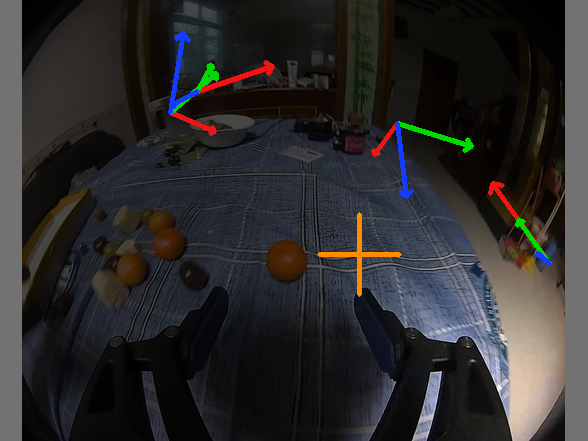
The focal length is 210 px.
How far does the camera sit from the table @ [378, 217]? 244 millimetres
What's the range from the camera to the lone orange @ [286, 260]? 169 millimetres
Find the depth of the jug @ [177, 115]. 438 millimetres
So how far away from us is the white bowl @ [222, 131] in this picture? 379 millimetres
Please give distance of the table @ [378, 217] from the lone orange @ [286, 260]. 143 millimetres
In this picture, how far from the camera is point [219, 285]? 180 millimetres
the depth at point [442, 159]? 2430 millimetres
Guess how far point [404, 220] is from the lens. 240 millimetres
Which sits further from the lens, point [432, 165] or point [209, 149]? point [432, 165]
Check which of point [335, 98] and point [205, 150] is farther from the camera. point [335, 98]
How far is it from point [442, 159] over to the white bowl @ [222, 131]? 3341 millimetres
